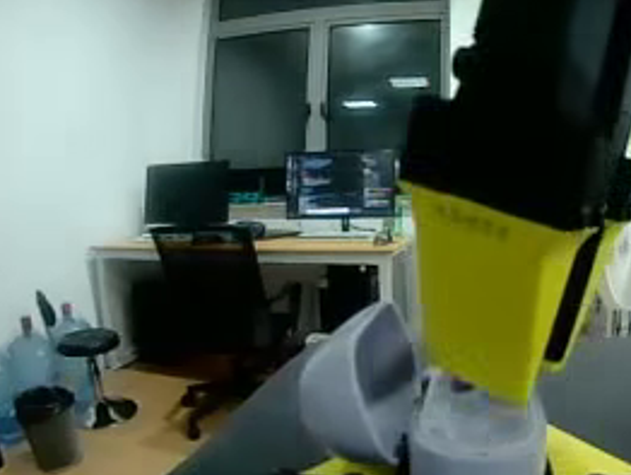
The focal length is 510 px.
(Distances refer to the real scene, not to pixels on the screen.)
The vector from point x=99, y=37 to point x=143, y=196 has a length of 0.99 meters.
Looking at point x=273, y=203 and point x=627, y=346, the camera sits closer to point x=627, y=346.
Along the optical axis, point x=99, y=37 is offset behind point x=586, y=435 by 2.24 meters.
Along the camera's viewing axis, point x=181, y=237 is 1.92 meters out.
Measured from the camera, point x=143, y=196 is 3.05 meters away.
